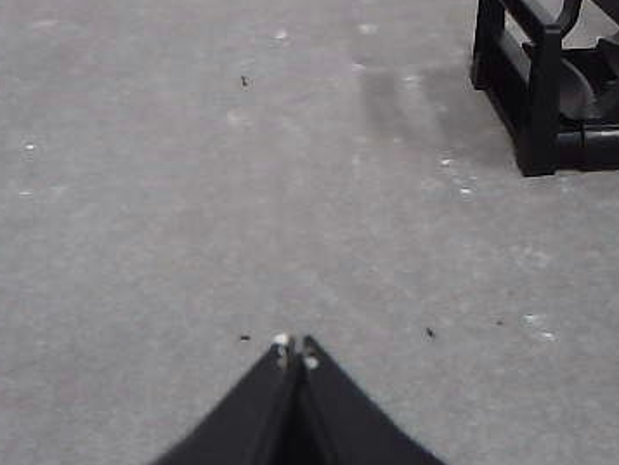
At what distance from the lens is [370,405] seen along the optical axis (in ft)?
0.340

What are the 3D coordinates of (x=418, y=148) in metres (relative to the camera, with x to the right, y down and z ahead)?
(0.060, -0.047, 0.433)

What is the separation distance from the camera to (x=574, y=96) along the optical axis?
1.398ft

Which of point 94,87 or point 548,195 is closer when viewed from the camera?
point 548,195

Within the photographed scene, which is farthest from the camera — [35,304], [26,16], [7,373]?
[26,16]

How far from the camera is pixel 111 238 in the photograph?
370 millimetres

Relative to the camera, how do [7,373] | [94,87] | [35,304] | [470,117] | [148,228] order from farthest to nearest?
1. [94,87]
2. [470,117]
3. [148,228]
4. [35,304]
5. [7,373]

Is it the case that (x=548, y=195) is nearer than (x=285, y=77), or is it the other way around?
(x=548, y=195)

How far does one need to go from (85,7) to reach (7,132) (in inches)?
8.69

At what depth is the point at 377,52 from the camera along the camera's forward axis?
54.9 centimetres

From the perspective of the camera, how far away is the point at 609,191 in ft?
1.282

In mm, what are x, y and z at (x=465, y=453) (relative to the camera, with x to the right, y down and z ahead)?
(51, 73, 264)

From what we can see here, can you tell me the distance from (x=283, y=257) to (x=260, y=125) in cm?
13.1

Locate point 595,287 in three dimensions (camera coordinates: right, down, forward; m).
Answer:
(0.119, 0.023, 0.331)

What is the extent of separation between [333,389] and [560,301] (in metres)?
0.236

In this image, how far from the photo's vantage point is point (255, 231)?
1.222ft

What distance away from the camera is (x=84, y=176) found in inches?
16.47

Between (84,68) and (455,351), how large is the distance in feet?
1.166

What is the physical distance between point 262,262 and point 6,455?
132 millimetres

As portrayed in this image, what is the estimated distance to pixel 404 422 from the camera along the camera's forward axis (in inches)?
10.82

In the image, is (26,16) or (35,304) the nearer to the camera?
(35,304)

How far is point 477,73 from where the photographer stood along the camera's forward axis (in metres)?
0.492

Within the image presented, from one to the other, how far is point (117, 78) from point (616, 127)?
314 mm
